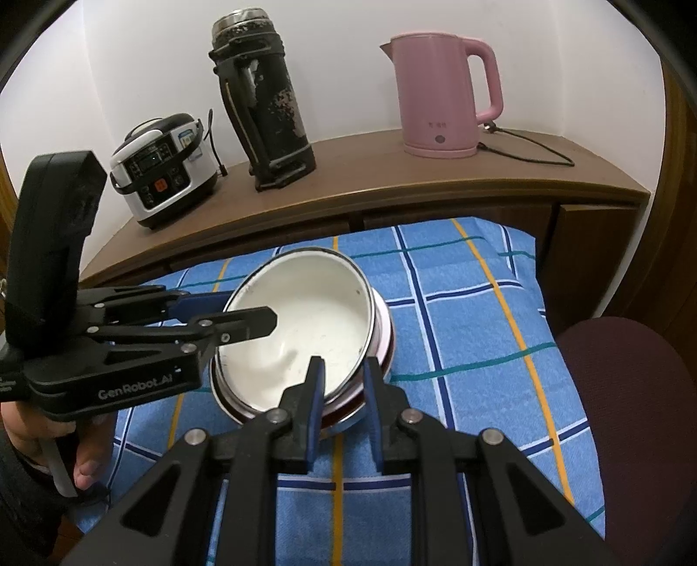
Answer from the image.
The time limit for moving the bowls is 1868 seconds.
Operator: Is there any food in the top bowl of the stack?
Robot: No, it is empty.
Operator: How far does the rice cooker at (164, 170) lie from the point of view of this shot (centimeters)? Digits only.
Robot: 36.2
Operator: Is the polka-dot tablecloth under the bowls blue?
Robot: The tablecloth is blue, but it has a pattern of crossing stripes rather than polka dots.
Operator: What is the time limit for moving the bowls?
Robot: 1868 seconds
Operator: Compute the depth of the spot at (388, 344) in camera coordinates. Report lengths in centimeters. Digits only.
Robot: 14.0
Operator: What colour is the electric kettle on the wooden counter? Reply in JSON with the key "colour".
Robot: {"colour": "pink"}
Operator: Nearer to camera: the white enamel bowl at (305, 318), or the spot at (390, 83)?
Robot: white enamel bowl at (305, 318)
